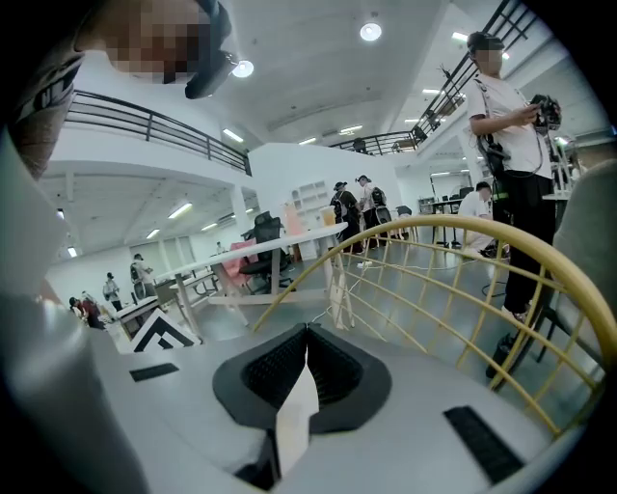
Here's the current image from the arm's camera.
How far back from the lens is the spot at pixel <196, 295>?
About 2.19 m

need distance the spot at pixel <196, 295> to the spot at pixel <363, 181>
About 4.08 m

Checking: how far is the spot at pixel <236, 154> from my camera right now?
About 3.77 m

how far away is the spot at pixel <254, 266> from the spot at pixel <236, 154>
About 4.12 m

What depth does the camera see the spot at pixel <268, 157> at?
About 3.68 m

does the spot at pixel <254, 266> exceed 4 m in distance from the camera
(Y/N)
N

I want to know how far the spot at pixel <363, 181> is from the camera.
About 2.92 m

